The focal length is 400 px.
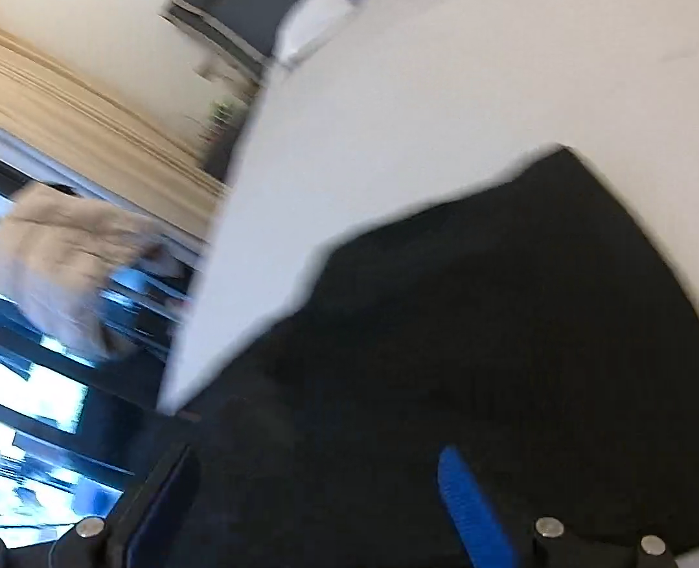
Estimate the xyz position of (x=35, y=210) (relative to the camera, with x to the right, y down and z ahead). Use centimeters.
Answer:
(-98.7, -28.1, 97.6)

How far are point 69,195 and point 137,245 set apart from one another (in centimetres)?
30.9

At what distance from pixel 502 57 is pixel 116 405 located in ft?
5.377

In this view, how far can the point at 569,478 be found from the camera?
13.6cm

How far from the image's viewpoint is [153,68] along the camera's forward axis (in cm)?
173.0

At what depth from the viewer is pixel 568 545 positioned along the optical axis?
0.206ft

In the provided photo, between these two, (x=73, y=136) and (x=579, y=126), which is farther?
(x=73, y=136)

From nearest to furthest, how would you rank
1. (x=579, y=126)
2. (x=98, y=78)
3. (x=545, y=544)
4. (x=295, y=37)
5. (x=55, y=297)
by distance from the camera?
(x=545, y=544) < (x=579, y=126) < (x=55, y=297) < (x=295, y=37) < (x=98, y=78)

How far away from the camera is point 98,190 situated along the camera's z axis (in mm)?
1439

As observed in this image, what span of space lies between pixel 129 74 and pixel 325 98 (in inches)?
64.93

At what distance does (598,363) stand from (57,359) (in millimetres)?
1597

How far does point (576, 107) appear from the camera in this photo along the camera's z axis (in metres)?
0.279

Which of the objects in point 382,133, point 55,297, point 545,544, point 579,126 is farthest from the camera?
point 55,297

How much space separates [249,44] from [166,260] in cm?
114.3

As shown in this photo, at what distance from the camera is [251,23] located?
5.082 ft

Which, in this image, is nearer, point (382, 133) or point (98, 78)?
point (382, 133)

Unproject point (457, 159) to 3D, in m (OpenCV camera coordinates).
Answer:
(0.102, -0.120, 0.357)

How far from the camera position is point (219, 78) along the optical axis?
1821 millimetres

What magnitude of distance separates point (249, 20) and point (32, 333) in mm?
1642

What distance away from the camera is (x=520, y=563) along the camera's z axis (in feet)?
0.204

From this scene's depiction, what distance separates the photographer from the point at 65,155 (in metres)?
1.348

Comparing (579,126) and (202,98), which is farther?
(202,98)

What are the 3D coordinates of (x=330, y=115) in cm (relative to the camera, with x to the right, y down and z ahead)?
(-3.0, -31.2, 69.1)
